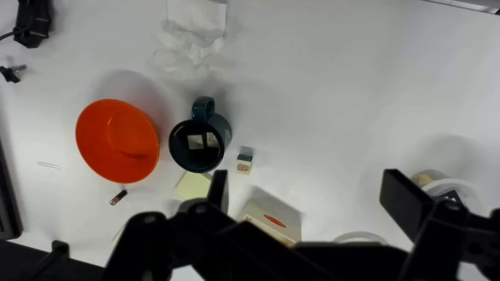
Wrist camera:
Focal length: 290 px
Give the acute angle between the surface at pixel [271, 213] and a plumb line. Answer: 5 degrees
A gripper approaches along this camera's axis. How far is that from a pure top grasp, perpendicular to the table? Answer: 21 degrees
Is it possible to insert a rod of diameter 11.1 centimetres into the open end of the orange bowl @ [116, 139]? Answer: yes
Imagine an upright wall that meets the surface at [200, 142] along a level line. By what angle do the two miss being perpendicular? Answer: 18 degrees
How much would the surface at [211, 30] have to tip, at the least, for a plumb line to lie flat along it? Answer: 87 degrees
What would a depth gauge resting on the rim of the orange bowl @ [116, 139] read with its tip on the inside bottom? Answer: 5.2 centimetres
